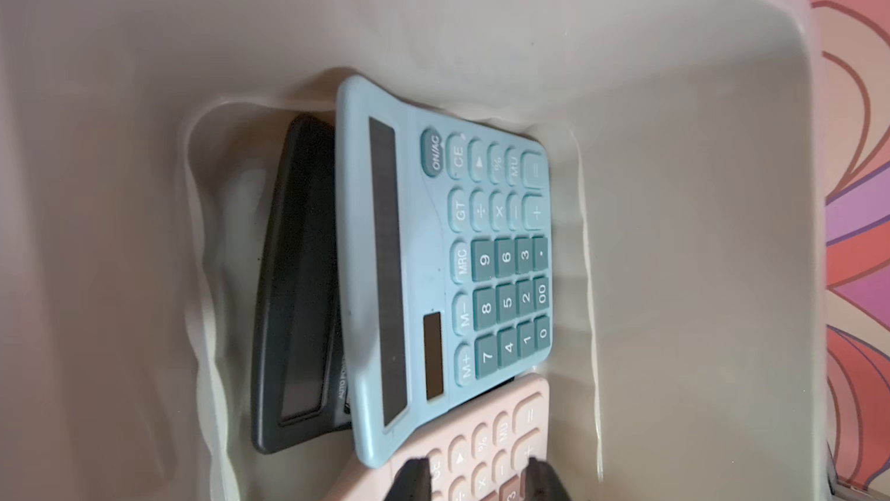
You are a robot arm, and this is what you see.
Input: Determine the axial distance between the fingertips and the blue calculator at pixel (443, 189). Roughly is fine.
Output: approximately 11 cm
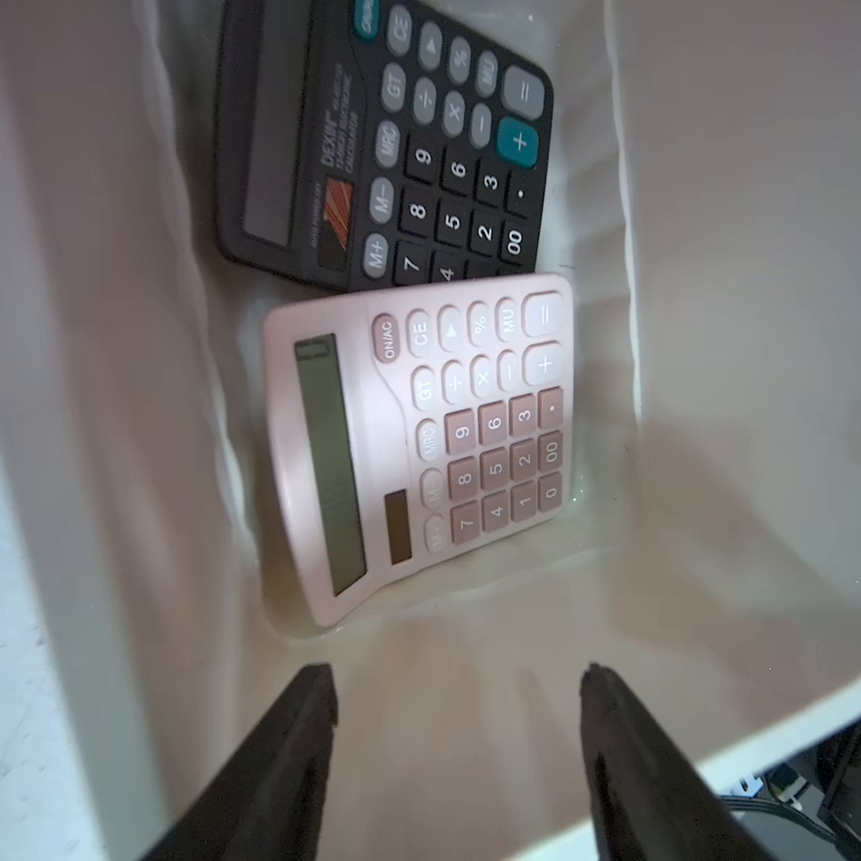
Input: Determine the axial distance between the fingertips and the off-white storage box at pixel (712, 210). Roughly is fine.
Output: approximately 15 cm
